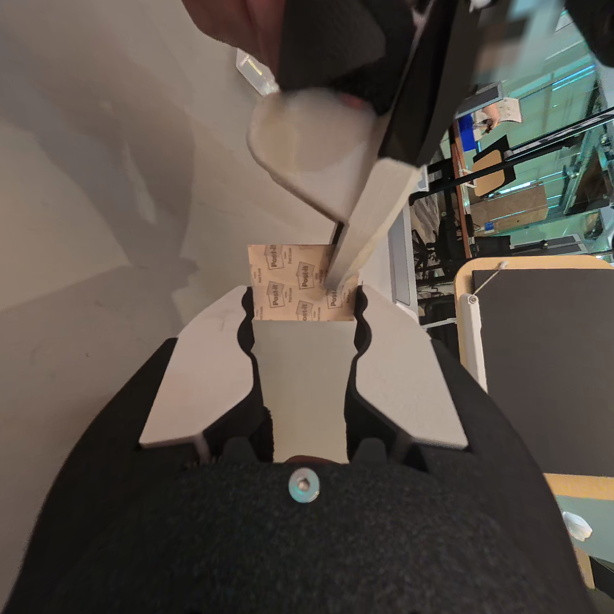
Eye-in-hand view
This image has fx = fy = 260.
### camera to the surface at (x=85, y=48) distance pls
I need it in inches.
Around 5.8in.

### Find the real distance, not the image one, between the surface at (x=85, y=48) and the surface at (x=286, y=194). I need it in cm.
Around 17.1cm.

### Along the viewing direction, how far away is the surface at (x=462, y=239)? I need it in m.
Around 2.175m.

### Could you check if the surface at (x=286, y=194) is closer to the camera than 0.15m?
No.

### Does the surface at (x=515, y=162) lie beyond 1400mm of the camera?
No.

